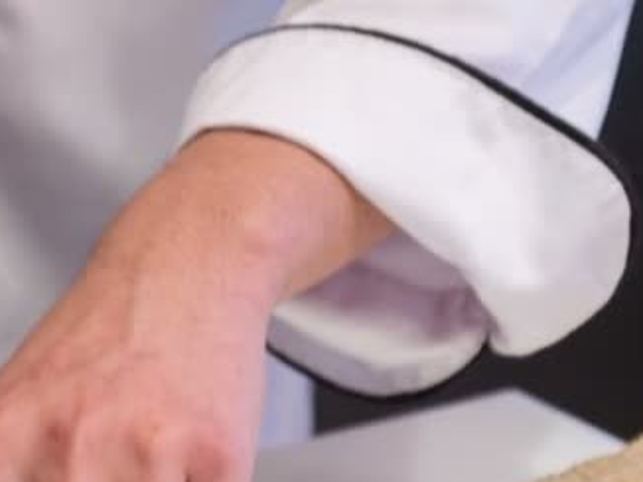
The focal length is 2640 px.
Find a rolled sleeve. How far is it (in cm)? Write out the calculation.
Location: (446, 204)
Opposite edges: (245, 42), (569, 330)
Apparent size = √((569 − 245)² + (330 − 42)²) = 433 px
Real size ≈ 15.0 cm
Depth = focal length × real size ÷ apparent size = 2640 × 15.0 ÷ 433 = 91.5 cm
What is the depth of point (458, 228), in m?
0.897
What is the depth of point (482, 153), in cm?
90.7
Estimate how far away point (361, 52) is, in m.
0.894
